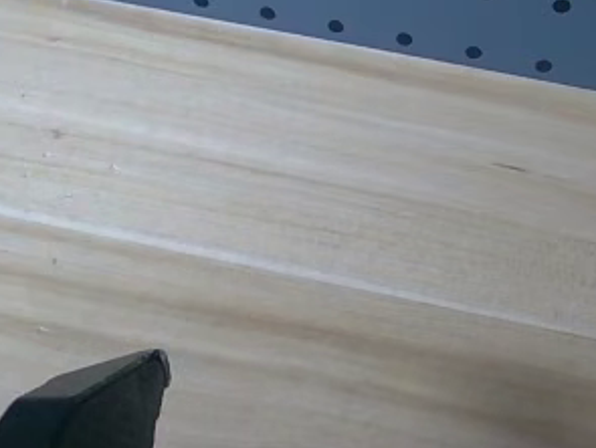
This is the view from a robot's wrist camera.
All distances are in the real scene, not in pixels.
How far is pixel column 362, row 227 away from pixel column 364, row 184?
About 0.017 meters.
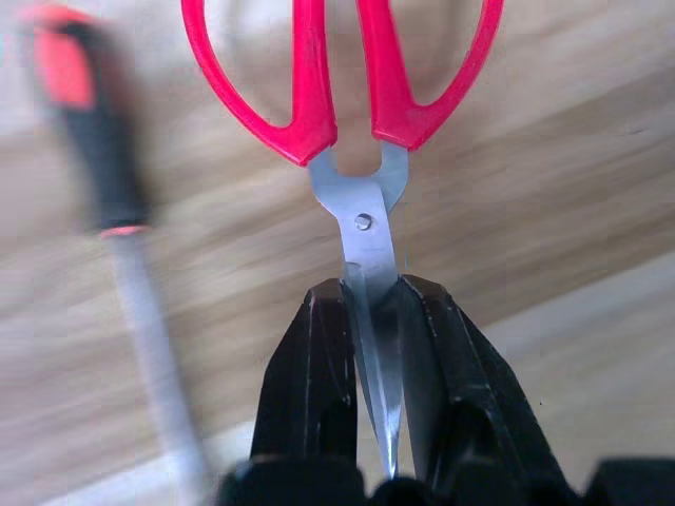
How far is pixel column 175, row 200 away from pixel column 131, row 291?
About 0.035 meters.
